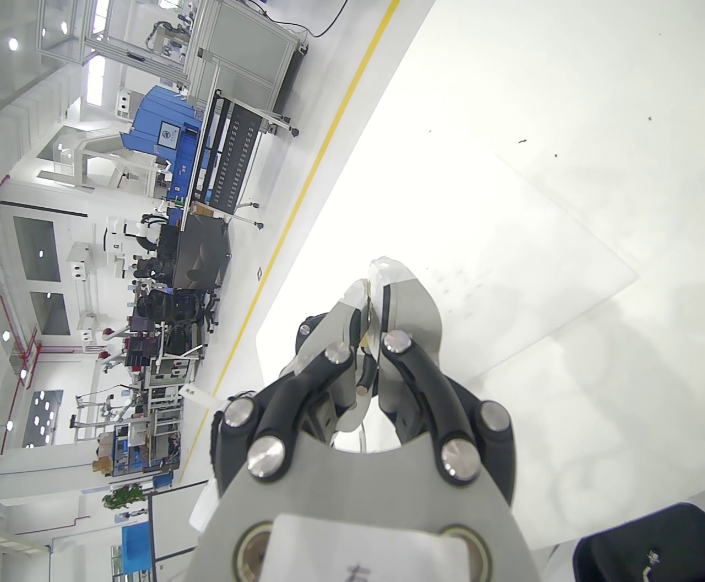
Looking at this photo, what's the depth of the spot at (527, 124), in centimetres? 27.3
What's the z-distance of the spot at (564, 246) from the camera, in centimetres? 24.3
I'd like to know which is nearer the camera: the spot at (601, 180) or the spot at (280, 59). spot at (601, 180)
How far back from the lens is the spot at (277, 264), in centimetres? 249.4
The spot at (277, 264) to the spot at (527, 124), how far, in centimetres? 241.3
Less than 10 cm between the lens and the spot at (650, 247)? Nope
